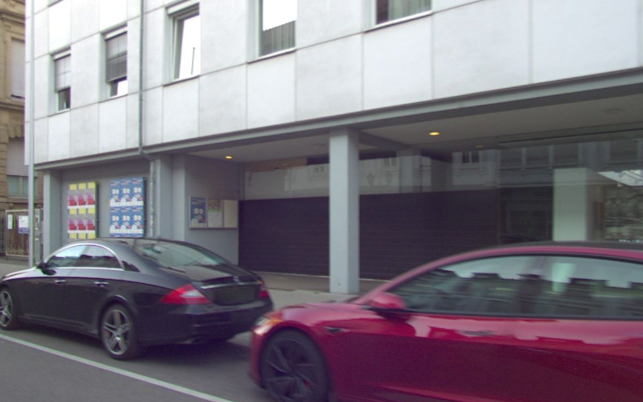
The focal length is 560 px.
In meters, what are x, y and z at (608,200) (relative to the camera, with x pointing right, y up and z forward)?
(6.60, 0.00, 13.95)

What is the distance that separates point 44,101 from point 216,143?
8875 mm

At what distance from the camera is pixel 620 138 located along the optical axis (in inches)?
519

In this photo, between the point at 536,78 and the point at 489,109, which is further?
the point at 489,109

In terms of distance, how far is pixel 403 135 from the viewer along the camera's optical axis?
13015mm

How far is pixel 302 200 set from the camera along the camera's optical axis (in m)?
16.1

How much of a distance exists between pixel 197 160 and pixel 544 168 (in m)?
11.7

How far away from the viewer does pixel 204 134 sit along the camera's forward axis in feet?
46.3

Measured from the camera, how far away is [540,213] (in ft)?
47.9

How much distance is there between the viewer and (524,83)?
32.0 feet

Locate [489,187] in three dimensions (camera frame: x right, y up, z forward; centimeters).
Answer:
(449, 34, 1594)

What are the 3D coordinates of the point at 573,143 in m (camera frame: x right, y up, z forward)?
(5.78, 1.27, 13.89)

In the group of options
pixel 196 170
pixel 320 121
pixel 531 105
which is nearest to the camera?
pixel 531 105

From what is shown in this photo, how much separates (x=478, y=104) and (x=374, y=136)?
10.3ft

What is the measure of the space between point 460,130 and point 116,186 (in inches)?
424

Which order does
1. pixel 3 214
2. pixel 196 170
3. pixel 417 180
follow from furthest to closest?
pixel 3 214 → pixel 196 170 → pixel 417 180

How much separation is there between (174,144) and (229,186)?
9.02 ft

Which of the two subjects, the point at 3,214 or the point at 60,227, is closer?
the point at 60,227

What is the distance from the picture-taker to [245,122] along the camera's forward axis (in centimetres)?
1331

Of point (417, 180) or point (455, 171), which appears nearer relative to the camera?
point (417, 180)

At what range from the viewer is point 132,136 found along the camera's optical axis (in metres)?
15.9

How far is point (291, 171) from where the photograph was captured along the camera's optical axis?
660 inches

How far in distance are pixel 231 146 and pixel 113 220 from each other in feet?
18.5
